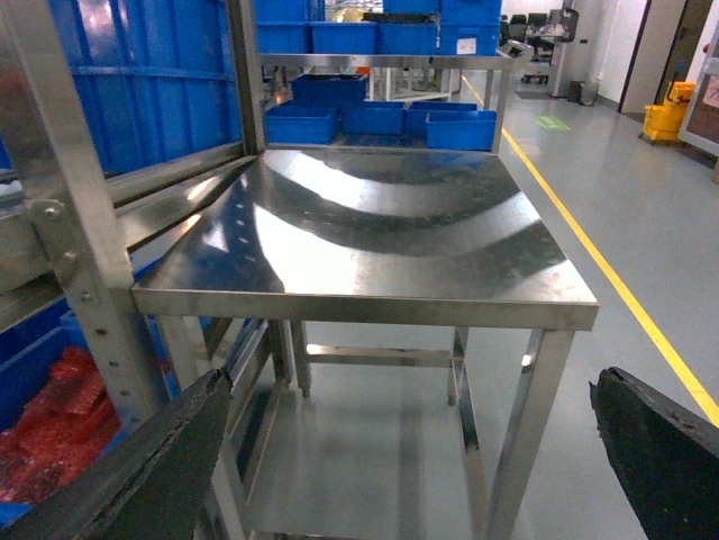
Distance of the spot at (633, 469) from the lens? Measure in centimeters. Roughly 8.7 cm from the viewpoint.
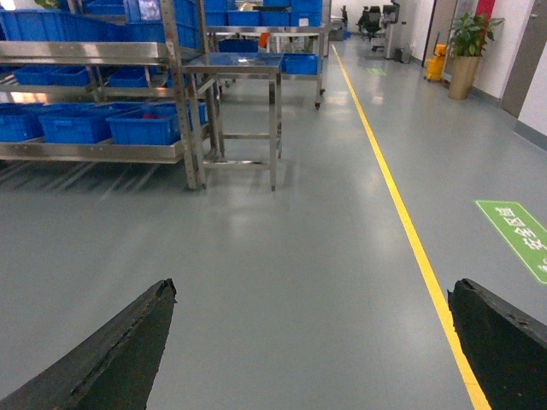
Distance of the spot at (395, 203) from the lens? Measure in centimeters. Roughly 213.6 cm from the viewpoint.
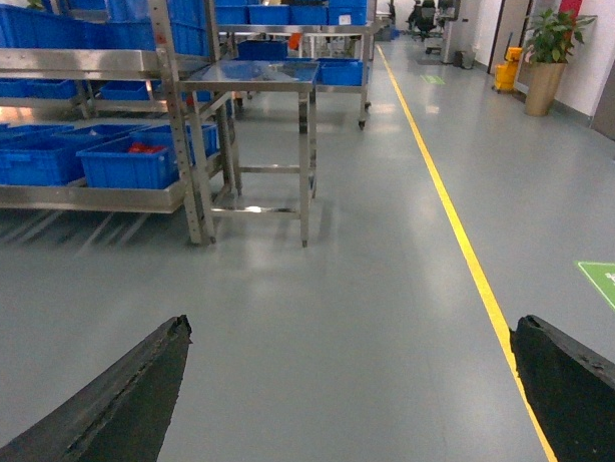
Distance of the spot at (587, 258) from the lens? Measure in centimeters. Roughly 192.0 cm from the viewpoint.
